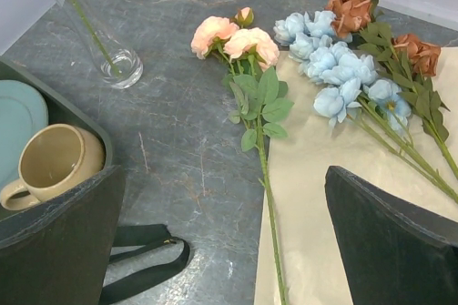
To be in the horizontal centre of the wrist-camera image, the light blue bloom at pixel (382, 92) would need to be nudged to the left.
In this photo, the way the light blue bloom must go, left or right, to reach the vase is left.
